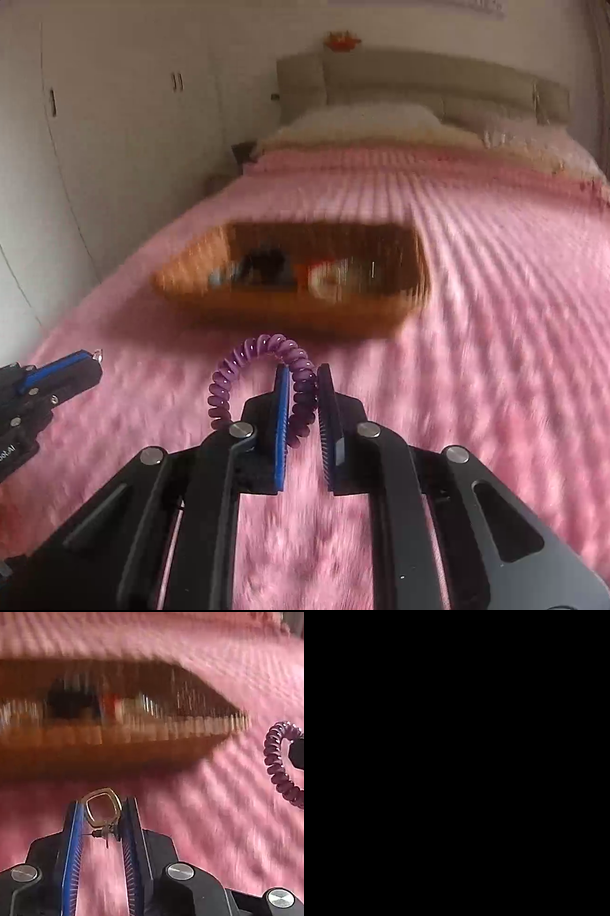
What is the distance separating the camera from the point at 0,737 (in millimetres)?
213

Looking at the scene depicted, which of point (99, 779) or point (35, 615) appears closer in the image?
point (99, 779)

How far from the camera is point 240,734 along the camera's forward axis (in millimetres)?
420

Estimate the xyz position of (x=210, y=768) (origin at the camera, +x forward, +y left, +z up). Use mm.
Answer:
(344, -63, -6)

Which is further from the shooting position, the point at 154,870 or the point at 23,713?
the point at 23,713

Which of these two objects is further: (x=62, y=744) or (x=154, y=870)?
(x=62, y=744)

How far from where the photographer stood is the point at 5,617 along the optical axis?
680 mm

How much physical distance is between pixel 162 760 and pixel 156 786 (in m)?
0.03

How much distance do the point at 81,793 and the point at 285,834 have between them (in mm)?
190

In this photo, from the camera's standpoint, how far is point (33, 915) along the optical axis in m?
0.07

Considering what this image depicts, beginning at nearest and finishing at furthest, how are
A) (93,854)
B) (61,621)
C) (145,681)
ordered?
1. (93,854)
2. (145,681)
3. (61,621)

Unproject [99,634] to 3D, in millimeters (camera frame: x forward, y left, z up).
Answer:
(680, 113, 287)

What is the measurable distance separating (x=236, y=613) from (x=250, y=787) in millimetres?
1227

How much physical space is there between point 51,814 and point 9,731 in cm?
7.2

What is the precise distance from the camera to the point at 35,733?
223 millimetres

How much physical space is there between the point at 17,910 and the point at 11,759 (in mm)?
200

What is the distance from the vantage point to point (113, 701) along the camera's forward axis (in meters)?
0.38

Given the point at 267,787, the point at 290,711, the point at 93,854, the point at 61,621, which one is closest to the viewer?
the point at 93,854

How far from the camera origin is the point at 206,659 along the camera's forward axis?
67.1 centimetres

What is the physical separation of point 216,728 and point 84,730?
0.406ft

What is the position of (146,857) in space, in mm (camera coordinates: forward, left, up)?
(85, 1, -25)

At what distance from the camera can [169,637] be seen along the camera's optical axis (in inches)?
30.14

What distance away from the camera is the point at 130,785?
0.29 m
